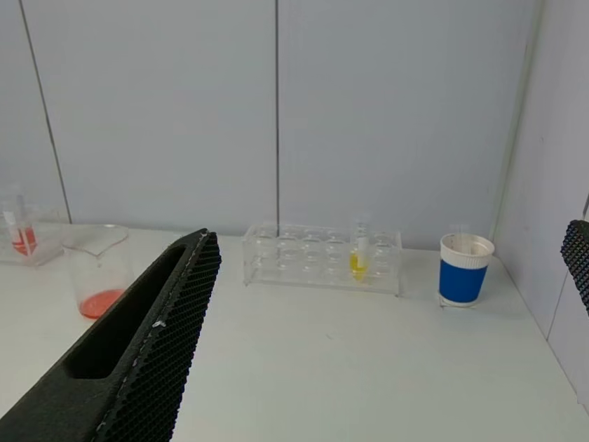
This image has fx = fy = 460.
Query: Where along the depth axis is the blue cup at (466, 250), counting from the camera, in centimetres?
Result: 67.5
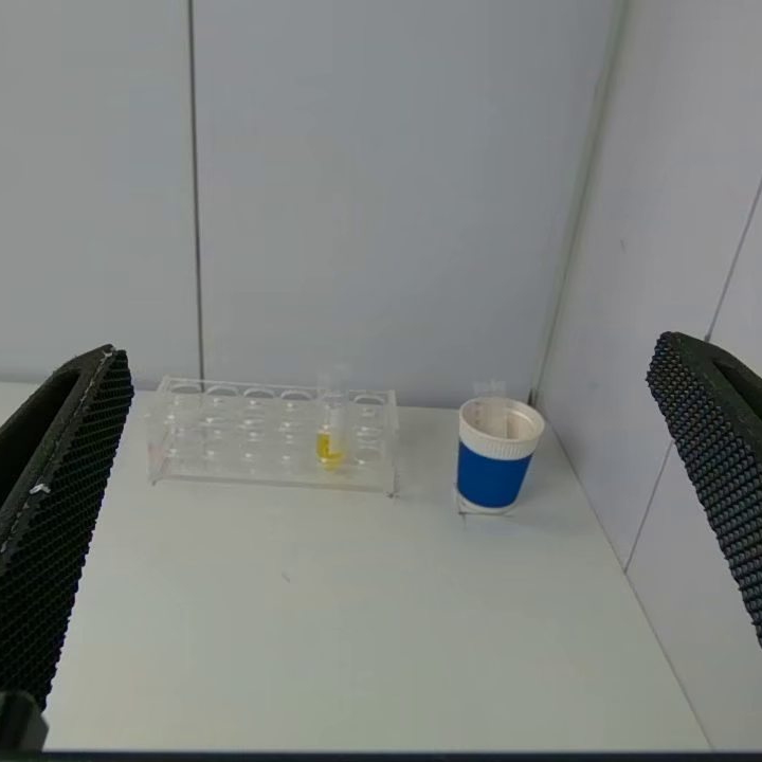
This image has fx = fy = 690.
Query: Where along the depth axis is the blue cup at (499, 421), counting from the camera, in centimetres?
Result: 64.0
